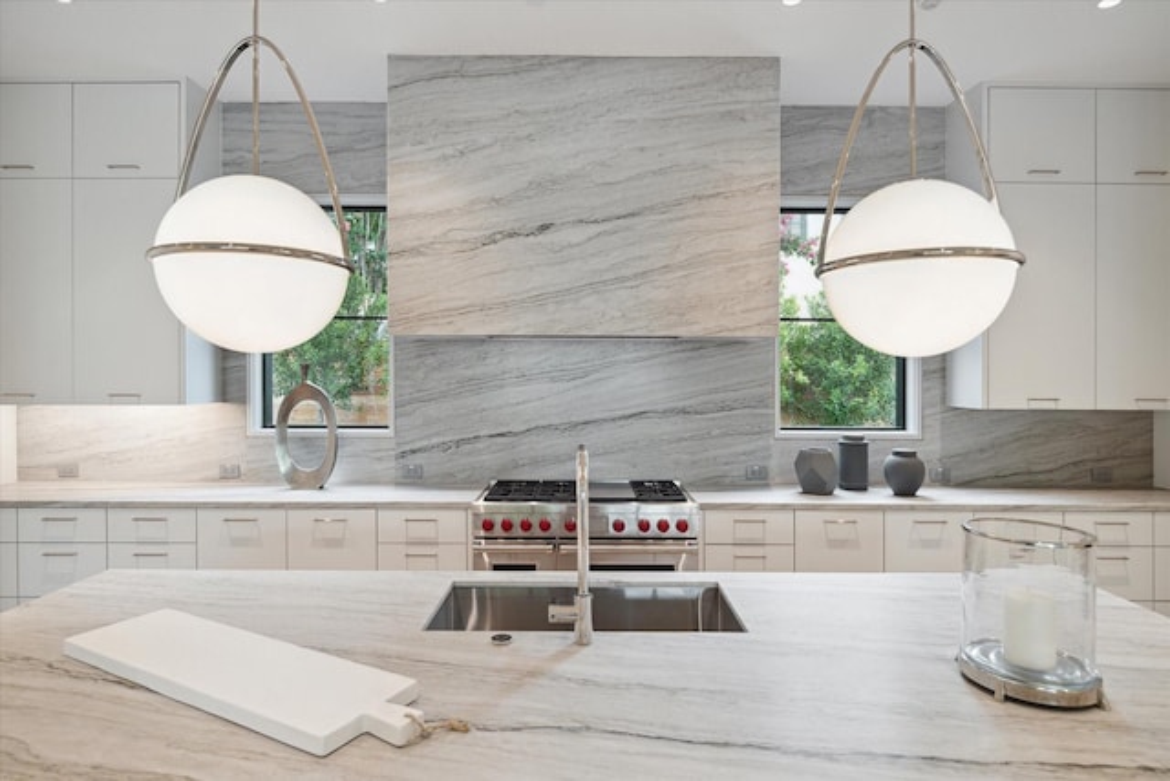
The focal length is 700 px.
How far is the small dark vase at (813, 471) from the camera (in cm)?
320.4
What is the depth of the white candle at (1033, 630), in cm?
117.7
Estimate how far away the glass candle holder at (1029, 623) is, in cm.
118.3
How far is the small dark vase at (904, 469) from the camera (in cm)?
319.7
